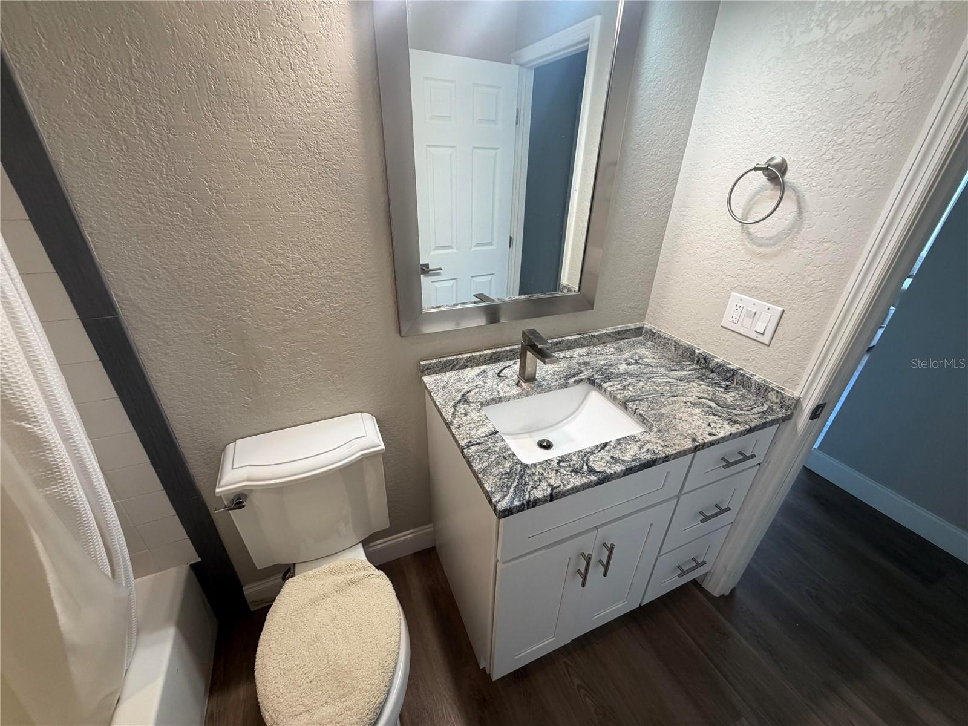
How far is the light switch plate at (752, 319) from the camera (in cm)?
126.2
